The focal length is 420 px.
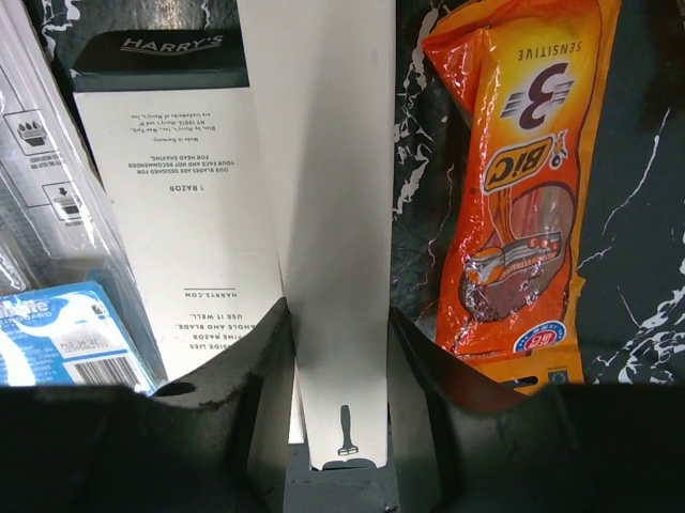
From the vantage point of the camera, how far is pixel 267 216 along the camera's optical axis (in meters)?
0.141

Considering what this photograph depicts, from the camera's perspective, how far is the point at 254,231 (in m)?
0.144

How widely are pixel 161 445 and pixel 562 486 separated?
0.137 feet

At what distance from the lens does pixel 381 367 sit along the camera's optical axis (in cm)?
13.8

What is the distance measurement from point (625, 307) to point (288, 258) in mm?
182

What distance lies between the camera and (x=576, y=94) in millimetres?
141

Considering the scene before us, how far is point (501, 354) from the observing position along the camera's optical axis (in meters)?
0.189

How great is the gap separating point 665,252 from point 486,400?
0.179 metres

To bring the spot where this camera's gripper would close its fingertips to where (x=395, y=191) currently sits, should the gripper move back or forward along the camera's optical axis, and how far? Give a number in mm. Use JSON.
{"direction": "forward", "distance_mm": 26}

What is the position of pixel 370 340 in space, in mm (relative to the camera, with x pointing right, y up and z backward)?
(8, -25, -132)

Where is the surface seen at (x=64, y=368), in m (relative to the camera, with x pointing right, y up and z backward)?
(-0.132, -0.050, -0.193)

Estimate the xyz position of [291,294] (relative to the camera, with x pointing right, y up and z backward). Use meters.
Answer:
(-0.016, -0.010, -0.124)

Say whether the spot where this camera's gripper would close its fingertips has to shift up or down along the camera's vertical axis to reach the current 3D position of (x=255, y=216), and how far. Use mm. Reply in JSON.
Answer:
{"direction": "up", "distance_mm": 34}

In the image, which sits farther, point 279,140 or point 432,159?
point 432,159

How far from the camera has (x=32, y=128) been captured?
0.157 m

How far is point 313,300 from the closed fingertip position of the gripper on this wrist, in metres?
0.027

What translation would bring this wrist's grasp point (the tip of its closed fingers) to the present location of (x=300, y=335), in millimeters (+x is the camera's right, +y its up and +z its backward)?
(-13, -4, 18)

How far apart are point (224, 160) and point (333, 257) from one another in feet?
0.158

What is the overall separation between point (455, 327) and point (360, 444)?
6.2 centimetres

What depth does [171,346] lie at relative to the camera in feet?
0.561

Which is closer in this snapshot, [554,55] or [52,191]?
[554,55]

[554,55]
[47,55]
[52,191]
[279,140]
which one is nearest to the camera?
[279,140]

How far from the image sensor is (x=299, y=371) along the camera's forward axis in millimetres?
139

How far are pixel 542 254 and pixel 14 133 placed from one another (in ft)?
0.683

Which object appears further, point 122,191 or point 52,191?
point 52,191

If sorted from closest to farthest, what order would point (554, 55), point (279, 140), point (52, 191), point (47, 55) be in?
point (279, 140)
point (554, 55)
point (47, 55)
point (52, 191)

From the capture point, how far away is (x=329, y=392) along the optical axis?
5.63 inches
